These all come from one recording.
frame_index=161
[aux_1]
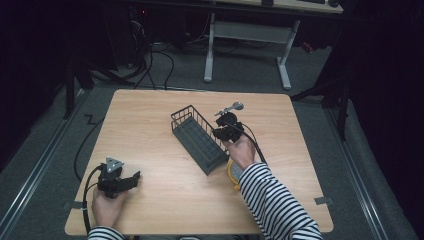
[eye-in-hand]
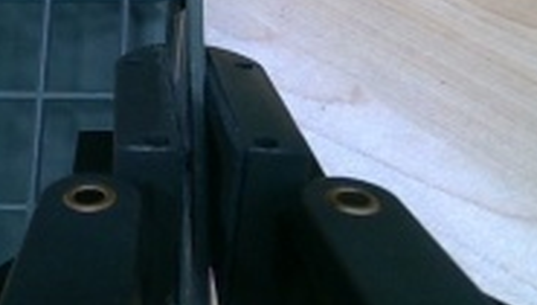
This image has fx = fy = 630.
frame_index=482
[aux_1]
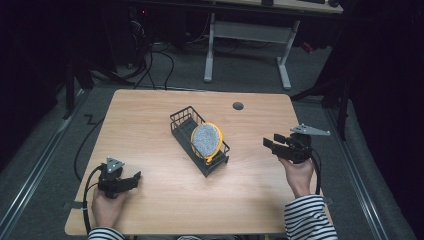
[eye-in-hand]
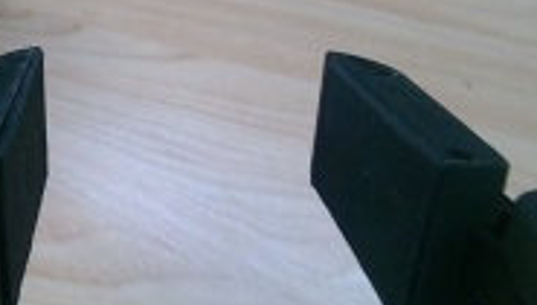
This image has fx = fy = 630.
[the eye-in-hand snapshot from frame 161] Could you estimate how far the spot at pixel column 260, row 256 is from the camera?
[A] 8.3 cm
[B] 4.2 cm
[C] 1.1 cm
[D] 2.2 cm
[A]
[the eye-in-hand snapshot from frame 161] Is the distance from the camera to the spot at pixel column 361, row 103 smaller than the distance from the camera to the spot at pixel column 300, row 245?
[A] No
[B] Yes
[A]
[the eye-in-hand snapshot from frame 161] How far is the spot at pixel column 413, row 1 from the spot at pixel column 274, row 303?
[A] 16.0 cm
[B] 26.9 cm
[A]
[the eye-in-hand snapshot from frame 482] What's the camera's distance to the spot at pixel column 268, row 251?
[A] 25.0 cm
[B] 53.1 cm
[A]
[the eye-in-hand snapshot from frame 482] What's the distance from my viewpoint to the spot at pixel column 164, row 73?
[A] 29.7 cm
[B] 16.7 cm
[A]
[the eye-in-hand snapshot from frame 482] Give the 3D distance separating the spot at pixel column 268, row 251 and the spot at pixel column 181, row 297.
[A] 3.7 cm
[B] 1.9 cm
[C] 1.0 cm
[A]
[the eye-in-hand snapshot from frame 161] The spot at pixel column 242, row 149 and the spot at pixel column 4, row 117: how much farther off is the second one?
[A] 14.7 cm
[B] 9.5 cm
[B]
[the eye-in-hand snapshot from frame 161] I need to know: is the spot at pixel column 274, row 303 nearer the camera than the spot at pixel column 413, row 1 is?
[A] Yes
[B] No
[A]
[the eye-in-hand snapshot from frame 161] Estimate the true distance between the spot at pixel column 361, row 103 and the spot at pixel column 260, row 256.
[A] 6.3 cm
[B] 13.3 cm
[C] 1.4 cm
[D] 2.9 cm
[B]
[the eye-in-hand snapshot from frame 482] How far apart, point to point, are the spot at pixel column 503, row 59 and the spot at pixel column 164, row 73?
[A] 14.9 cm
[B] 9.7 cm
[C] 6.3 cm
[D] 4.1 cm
[A]
